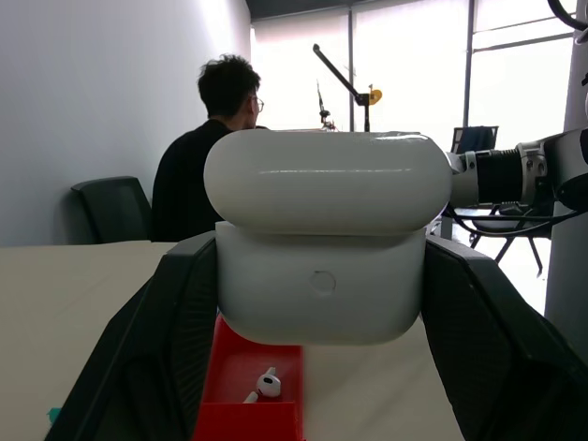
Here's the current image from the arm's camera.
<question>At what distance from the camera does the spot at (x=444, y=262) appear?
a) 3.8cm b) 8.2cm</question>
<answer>b)</answer>
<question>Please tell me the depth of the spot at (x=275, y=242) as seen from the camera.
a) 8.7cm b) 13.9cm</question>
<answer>a)</answer>
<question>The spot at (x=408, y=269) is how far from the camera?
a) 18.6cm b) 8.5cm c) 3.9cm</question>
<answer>b)</answer>
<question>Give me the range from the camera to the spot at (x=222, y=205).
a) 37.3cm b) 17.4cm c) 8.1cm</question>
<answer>c)</answer>
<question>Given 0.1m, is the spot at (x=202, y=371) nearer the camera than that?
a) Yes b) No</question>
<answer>a)</answer>
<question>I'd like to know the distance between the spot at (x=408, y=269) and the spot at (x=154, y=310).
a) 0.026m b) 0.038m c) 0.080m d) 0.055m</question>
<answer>d)</answer>
